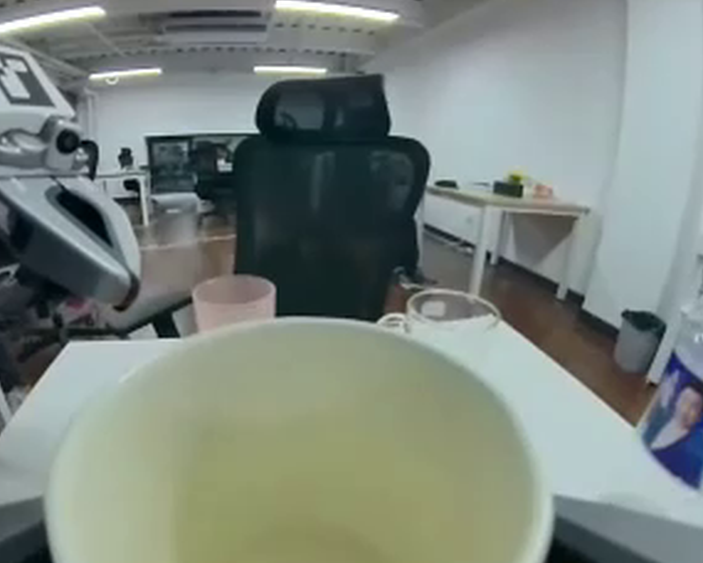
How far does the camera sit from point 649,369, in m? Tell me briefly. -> The scene depth at point 649,369 is 1.79 m.
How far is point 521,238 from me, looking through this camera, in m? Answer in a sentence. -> Relative to the camera, point 521,238 sits at a depth of 3.22 m.
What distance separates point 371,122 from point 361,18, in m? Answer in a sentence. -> A straight line from point 371,122 to point 361,18 would be 4.63 m long.
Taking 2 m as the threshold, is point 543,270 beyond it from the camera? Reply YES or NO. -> YES
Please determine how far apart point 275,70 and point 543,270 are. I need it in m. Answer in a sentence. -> The real-world distance between point 275,70 and point 543,270 is approximately 4.58 m.
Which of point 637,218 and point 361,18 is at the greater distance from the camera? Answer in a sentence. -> Comparing point 637,218 with point 361,18, the object at greater depth is point 361,18.
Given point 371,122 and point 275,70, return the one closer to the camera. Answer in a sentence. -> Of point 371,122 and point 275,70, nearest the camera position is point 371,122.
